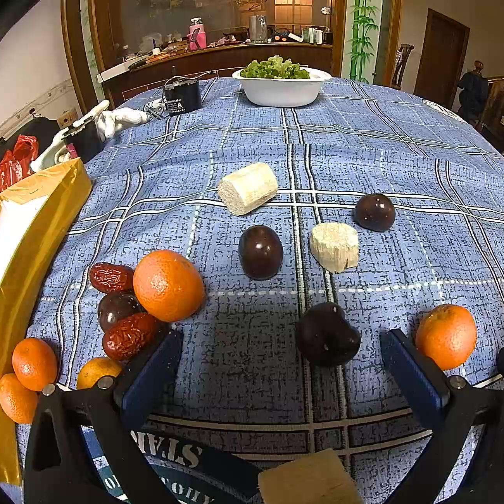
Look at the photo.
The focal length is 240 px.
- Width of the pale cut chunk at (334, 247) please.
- Something like 0.027 m.
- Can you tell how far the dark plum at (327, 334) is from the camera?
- Around 0.092 m.
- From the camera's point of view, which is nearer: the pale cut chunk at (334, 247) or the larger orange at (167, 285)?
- It looks like the larger orange is nearer.
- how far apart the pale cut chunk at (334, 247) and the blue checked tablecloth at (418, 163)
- Estimated: 0.159 m.
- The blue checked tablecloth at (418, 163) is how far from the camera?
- Estimated at 0.197 m.
